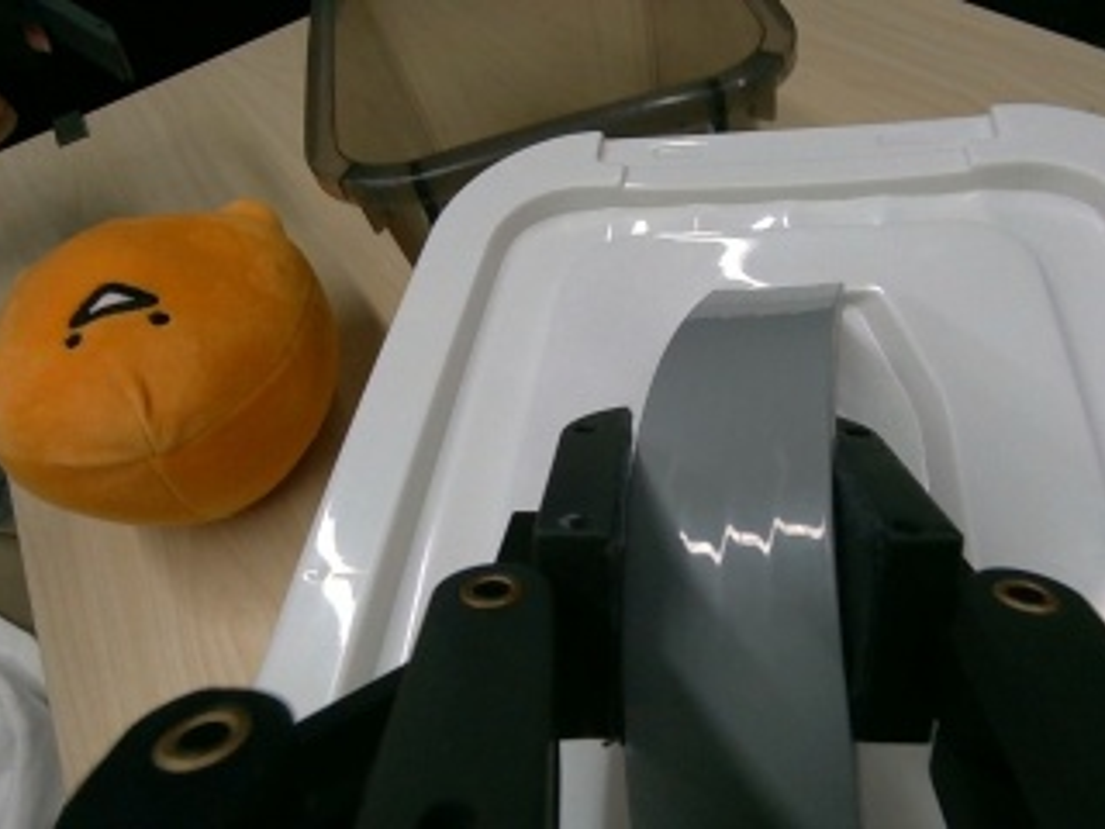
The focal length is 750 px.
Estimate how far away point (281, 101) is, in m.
0.536
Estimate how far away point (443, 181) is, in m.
0.223
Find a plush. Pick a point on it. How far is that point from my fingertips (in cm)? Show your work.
Where the fingertips would meet: at (697, 472), depth ≈ 11.2 cm
Plush: at (157, 367), depth ≈ 24.9 cm
Ahead = object depth - fingertip depth = 24.9 - 11.2 = 13.7 cm
Right of the fingertips ≈ -17.0 cm
Down from the fingertips ≈ -2.5 cm
Total distance = √(ahead² + right² + down²) = √(13.7² + (-17.0)² + (-2.5)²) = 22.0 cm
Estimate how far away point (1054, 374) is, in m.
0.141
